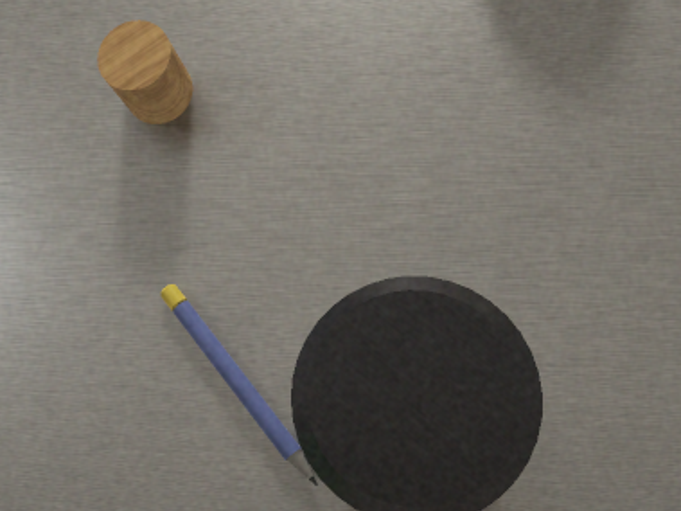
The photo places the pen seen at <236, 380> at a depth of 30.5cm.
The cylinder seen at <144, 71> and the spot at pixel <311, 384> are 18.1cm apart.
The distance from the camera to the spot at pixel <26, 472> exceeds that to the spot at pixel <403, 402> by 13.8cm.
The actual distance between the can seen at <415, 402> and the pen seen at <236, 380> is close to 14.4cm.
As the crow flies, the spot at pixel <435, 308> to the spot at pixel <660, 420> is 15.6cm.
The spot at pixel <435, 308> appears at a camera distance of 17.7cm.
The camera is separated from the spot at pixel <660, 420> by 29.6cm.
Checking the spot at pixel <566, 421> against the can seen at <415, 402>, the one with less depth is the can seen at <415, 402>.
